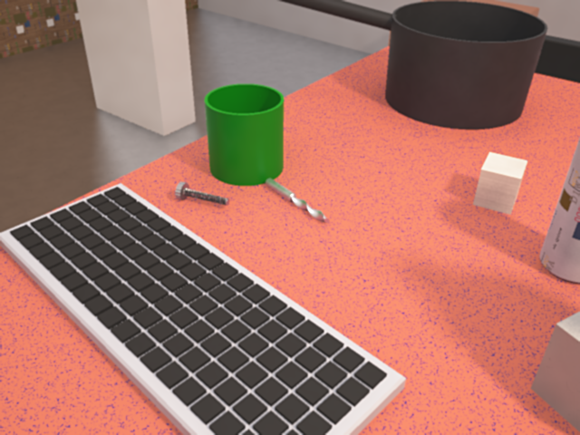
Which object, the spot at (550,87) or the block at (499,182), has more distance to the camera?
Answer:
The spot at (550,87).
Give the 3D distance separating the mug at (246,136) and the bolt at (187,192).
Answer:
approx 84 millimetres
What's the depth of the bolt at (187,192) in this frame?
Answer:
576 millimetres.
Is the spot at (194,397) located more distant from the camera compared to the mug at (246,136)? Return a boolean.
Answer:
False
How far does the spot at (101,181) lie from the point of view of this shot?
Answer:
Roughly 2002 millimetres.
